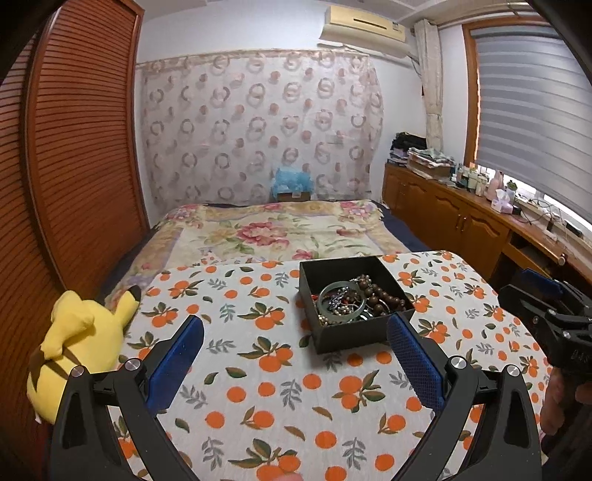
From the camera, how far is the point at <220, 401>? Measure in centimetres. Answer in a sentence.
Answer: From the lens, the point at <220, 401> is about 20.3 centimetres away.
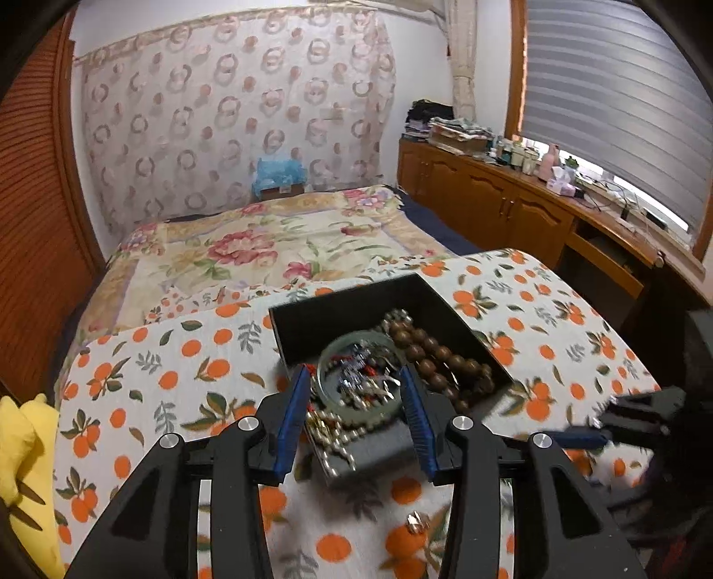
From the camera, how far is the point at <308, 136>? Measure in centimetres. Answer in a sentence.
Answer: From the lens, the point at <308, 136> is about 168.1 centimetres away.
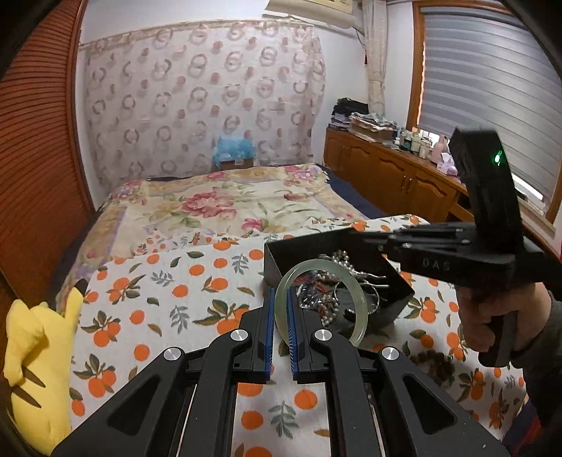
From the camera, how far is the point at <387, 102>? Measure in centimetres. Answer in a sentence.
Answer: From the lens, the point at <387, 102> is about 163.5 centimetres away.
